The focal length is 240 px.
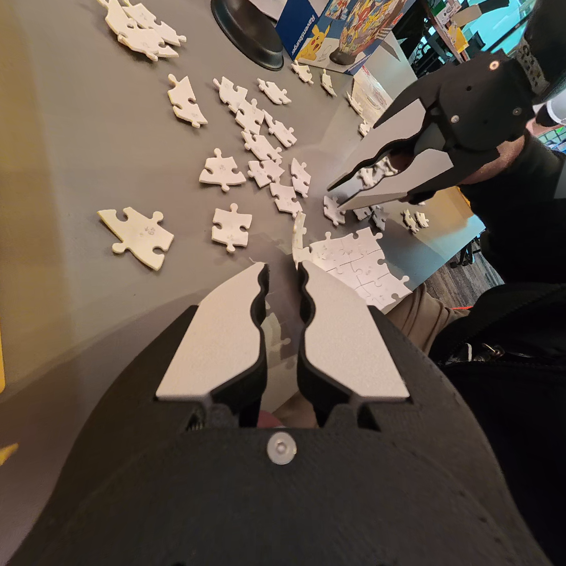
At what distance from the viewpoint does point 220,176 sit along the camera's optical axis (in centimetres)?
18.0

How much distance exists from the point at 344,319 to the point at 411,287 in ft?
0.846

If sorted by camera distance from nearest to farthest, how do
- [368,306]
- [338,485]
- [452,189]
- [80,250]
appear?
[338,485], [368,306], [80,250], [452,189]

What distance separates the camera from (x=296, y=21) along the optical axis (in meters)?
0.291

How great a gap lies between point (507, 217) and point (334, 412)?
36.8cm

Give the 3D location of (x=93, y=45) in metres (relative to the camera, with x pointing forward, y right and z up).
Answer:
(0.157, -0.125, 0.157)

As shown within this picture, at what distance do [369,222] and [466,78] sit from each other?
142 mm

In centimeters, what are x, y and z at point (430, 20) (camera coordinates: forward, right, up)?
(242.4, 150.3, 267.7)

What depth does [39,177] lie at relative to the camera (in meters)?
0.117

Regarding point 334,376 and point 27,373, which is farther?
point 27,373

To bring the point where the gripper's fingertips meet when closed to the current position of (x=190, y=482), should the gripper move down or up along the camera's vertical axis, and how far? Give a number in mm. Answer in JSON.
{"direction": "down", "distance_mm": 47}

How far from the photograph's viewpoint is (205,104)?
0.199 meters

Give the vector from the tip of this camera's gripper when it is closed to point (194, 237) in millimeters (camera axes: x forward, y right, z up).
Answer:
(12, -58, 19)

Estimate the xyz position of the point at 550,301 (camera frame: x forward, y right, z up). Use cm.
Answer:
(24.4, 27.5, -1.9)

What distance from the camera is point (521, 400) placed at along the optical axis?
0.213 m

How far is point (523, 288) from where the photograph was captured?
28.4cm

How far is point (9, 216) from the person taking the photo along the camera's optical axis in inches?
4.19

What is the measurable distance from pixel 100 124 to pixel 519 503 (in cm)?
39.4

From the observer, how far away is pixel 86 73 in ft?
0.485

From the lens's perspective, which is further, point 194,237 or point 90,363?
point 194,237

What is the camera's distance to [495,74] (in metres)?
0.186

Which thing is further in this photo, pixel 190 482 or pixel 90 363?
pixel 90 363

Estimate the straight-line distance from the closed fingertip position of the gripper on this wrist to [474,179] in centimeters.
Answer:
26.2

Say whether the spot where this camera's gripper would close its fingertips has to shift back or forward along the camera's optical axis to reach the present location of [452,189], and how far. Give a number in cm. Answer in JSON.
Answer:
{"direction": "forward", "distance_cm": 44.4}

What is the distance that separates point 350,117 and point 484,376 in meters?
0.385

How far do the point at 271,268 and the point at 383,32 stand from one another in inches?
17.94

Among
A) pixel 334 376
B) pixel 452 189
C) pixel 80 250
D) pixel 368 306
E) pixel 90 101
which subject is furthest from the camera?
pixel 452 189
